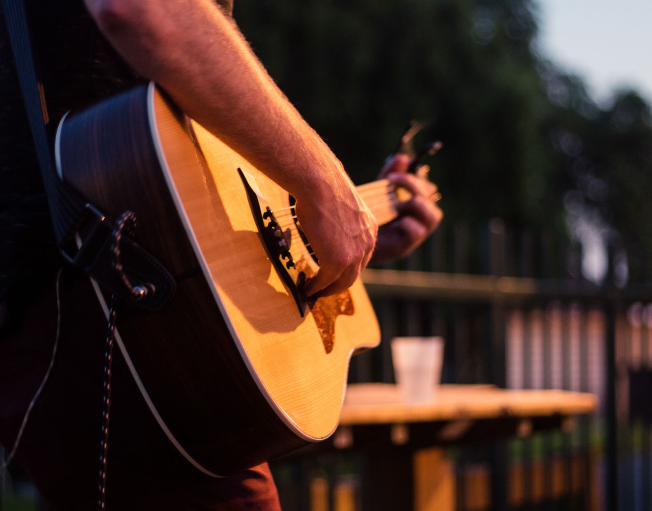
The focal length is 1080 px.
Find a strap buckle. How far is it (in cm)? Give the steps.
Location: (89, 239)
Opposite edges: (73, 265), (101, 212)
Size in pixels = √((101 - 73)² + (265 - 212)²) = 60 px
Actual size ≈ 5.6 cm
Depth = focal length · actual size / size in pixels = 1080 · 5.6 / 60 = 100.8 cm
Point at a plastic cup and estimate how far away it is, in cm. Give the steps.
Location: (417, 367)
Opposite edges: (415, 402), (419, 337)
Size in pixels = √((419 - 415)² + (402 - 337)²) = 65 px
Actual size ≈ 11.6 cm
Depth = focal length · actual size / size in pixels = 1080 · 11.6 / 65 = 192.7 cm
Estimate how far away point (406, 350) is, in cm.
193.5
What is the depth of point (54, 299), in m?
1.063
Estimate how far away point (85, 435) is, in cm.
104.5
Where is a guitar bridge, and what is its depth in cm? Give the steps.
Location: (274, 242)
Opposite edges: (239, 168), (305, 313)
Size in pixels = √((305 - 239)² + (313 - 168)²) = 159 px
Actual size ≈ 16.7 cm
Depth = focal length · actual size / size in pixels = 1080 · 16.7 / 159 = 113.4 cm
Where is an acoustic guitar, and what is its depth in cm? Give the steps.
Location: (227, 285)
Opposite edges: (123, 93), (299, 445)
Size in pixels = √((299 - 123)² + (445 - 93)²) = 394 px
Actual size ≈ 37.3 cm
Depth = focal length · actual size / size in pixels = 1080 · 37.3 / 394 = 102.2 cm
